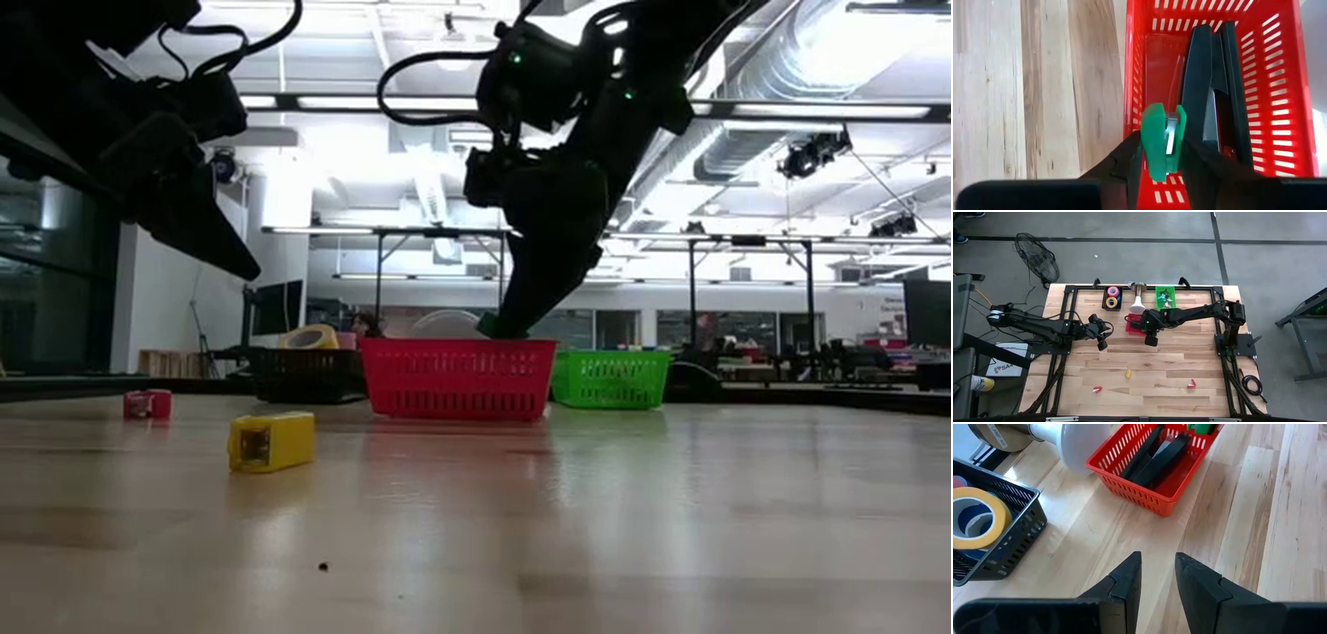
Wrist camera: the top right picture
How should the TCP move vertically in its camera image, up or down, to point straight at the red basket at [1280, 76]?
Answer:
up
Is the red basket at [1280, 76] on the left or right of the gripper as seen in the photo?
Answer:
right
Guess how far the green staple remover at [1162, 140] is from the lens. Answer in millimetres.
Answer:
approx. 86 mm
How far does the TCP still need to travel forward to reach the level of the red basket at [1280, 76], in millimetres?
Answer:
approx. 29 mm
